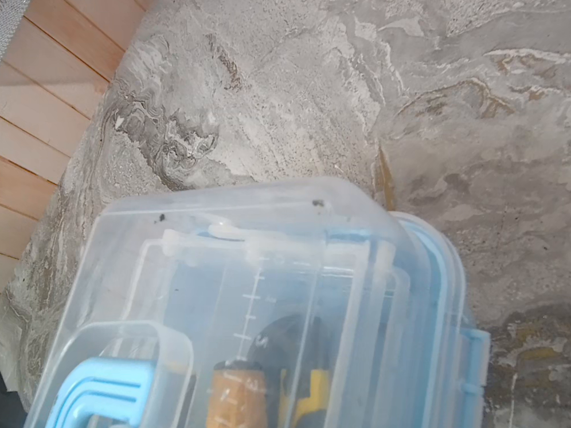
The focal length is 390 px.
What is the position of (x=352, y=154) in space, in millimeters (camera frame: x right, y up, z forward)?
(44, 36, 268)

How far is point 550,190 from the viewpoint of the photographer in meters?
0.189

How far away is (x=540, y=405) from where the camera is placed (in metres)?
0.155

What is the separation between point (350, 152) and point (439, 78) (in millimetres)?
67

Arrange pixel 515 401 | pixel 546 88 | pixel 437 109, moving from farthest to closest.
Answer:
pixel 437 109 > pixel 546 88 > pixel 515 401

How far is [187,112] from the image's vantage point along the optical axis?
422mm

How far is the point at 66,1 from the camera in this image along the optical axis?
599 mm

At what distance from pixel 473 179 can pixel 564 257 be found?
0.057 metres

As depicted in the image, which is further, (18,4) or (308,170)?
(18,4)

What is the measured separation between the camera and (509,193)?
19.9cm

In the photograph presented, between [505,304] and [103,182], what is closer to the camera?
[505,304]

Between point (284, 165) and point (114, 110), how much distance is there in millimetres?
353

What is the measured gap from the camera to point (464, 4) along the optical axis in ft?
0.860

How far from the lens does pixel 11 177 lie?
0.605 metres

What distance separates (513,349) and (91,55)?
0.697 m

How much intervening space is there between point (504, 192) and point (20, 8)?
1.809 ft

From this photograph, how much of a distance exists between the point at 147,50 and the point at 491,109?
1.549 ft

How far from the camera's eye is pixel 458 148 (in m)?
0.225

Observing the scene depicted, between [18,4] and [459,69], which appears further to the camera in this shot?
[18,4]

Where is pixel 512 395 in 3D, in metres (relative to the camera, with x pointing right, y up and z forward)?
(0.097, -0.073, 0.162)

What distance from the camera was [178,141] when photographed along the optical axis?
412 millimetres

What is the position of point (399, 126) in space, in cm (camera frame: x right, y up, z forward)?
(7.1, 5.0, 25.4)

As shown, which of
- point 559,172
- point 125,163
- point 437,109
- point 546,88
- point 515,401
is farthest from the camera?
point 125,163
